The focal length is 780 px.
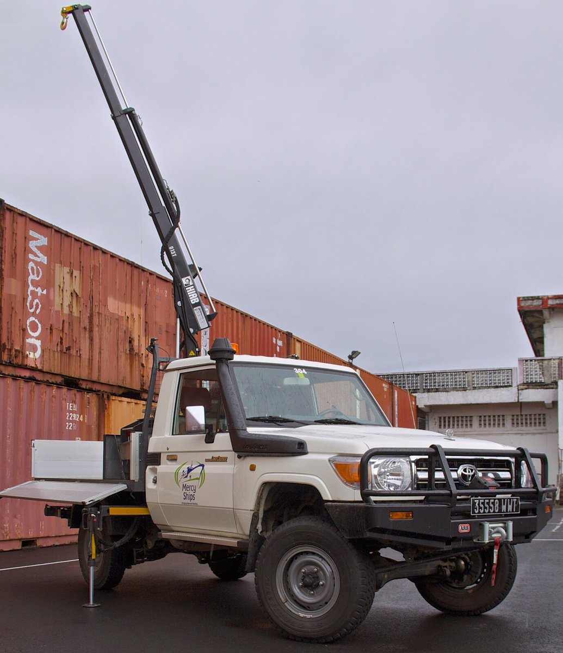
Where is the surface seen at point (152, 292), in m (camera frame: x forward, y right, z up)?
(15.35, -2.53, 0.67)

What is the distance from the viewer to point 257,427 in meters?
6.00

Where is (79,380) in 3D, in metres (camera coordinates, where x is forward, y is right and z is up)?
(13.17, -3.41, -0.91)

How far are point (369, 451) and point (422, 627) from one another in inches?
69.8

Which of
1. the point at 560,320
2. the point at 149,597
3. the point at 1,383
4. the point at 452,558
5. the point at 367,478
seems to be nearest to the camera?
the point at 367,478

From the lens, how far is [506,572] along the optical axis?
6164 mm

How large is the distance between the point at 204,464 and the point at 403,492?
186 cm

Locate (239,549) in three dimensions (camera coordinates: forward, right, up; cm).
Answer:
(623, -34, -178)

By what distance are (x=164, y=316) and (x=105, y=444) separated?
26.8 feet

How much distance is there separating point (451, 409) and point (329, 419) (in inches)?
1228

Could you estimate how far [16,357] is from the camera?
11867mm

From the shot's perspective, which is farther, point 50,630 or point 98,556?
point 98,556

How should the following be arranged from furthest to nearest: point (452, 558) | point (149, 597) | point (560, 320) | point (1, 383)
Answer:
point (560, 320)
point (1, 383)
point (149, 597)
point (452, 558)

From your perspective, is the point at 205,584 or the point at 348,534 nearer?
the point at 348,534

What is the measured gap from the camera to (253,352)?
1777cm

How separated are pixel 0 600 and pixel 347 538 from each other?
3.73 metres

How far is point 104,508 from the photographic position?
274 inches

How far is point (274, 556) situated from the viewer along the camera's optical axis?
5.46 meters

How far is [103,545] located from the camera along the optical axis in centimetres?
725

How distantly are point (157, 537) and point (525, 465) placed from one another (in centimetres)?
334

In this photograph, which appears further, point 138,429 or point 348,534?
point 138,429

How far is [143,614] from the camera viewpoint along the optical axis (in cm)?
643

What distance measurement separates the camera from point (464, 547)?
17.3 ft
